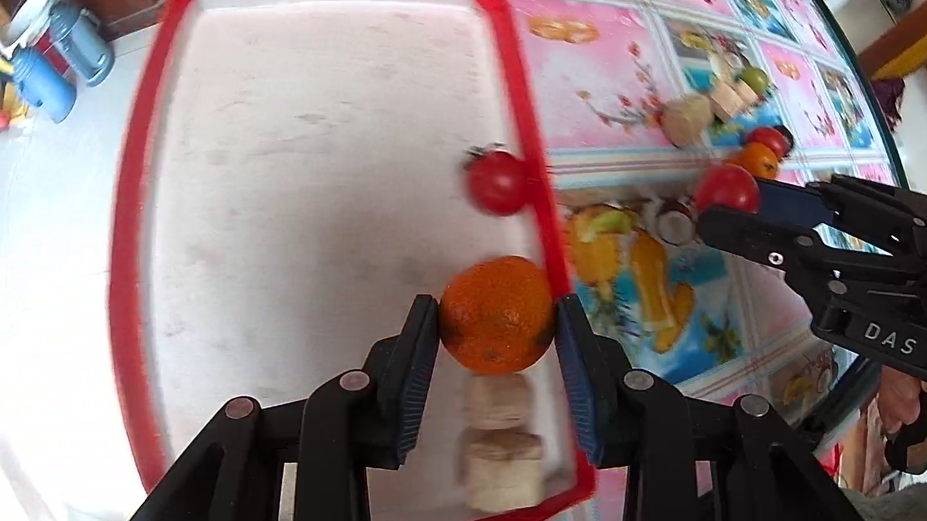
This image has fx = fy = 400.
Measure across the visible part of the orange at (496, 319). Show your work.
Actual size ≈ 3.5 cm
Opposite edges: (493, 259), (499, 373)
Apparent size = √((499 − 493)² + (373 − 259)²) = 114 px
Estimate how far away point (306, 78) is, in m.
0.190
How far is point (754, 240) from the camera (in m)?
0.128
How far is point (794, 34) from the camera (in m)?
0.378
